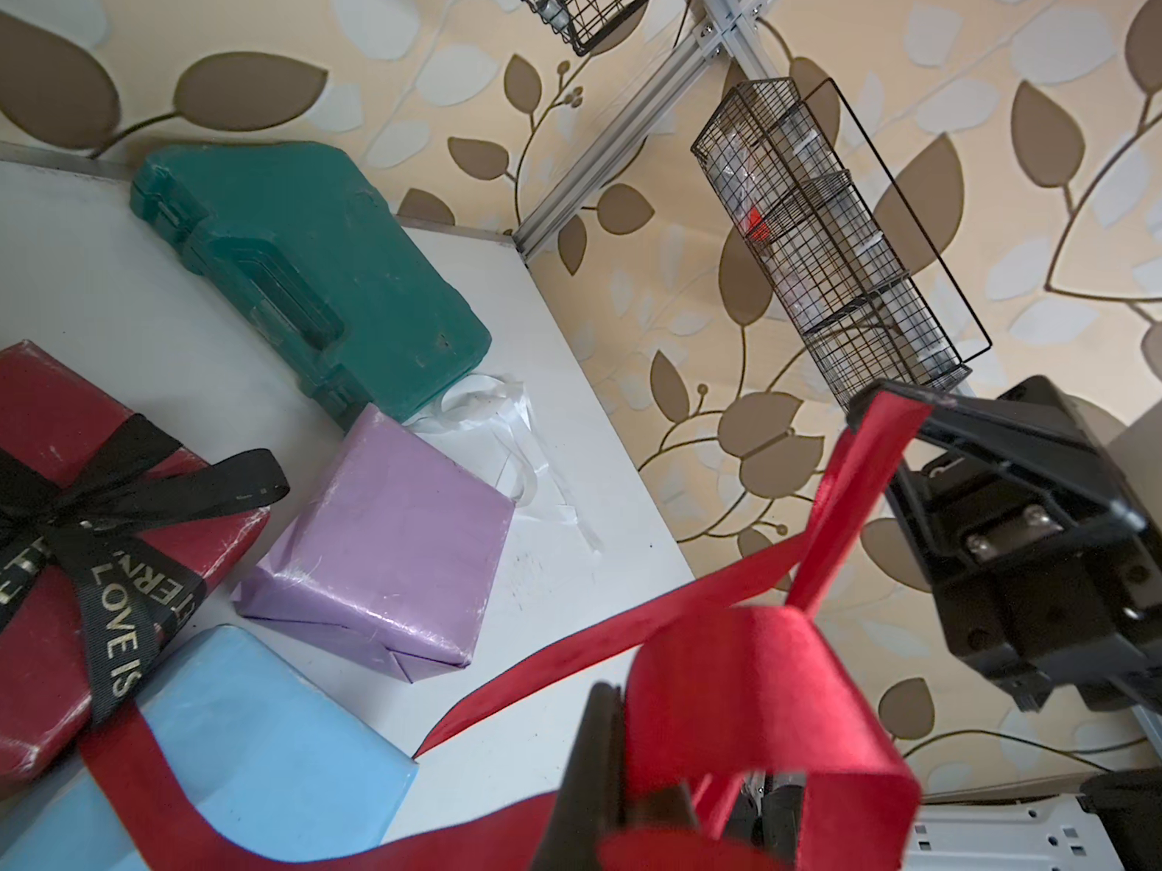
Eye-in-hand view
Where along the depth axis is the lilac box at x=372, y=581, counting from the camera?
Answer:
I'd estimate 30.9 cm.
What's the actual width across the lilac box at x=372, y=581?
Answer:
13.5 cm
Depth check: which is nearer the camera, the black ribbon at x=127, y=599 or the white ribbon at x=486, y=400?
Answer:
It's the black ribbon.
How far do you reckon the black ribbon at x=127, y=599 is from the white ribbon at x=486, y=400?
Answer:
Just about 35.2 cm.
